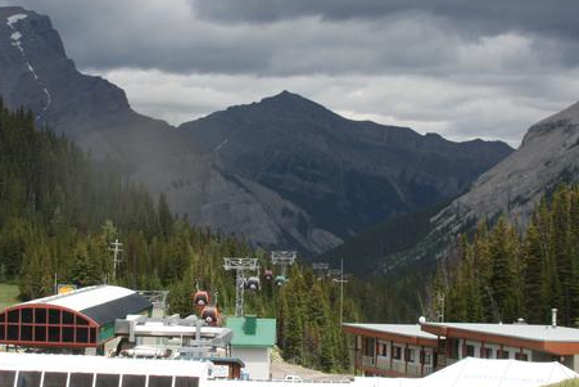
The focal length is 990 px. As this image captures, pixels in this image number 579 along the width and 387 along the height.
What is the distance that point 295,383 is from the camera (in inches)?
1761

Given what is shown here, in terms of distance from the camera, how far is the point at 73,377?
44333mm

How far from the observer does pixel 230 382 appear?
44.1 m

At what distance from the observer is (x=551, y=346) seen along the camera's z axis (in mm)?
69382

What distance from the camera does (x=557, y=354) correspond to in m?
69.4

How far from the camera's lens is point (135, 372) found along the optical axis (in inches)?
1752
